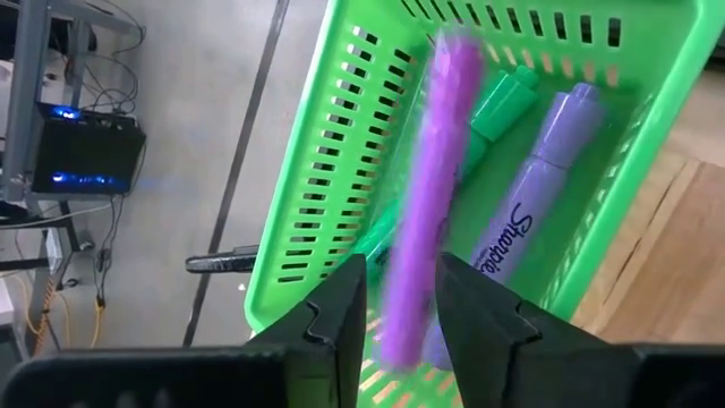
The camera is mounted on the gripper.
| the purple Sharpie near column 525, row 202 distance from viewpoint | 13.4 cm |
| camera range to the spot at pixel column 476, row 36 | 13.6 cm |
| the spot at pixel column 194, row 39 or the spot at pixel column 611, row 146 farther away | the spot at pixel column 194, row 39 |
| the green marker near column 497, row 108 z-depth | 14.1 cm |
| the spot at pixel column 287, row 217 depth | 16.5 cm |
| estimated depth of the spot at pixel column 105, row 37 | 263.8 cm |
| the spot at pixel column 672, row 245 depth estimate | 12.7 cm |
